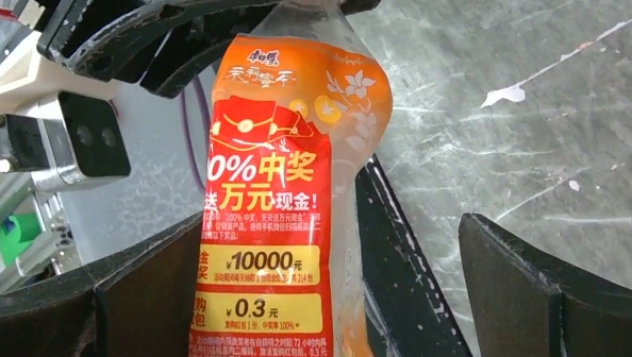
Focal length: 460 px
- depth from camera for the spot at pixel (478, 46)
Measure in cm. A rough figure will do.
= 35
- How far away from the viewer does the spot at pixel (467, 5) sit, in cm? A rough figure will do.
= 35
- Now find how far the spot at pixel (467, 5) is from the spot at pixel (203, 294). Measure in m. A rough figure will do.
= 0.32
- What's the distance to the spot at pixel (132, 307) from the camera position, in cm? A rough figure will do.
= 10
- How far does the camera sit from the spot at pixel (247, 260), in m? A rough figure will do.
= 0.12
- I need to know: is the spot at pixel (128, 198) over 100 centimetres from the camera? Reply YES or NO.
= NO.
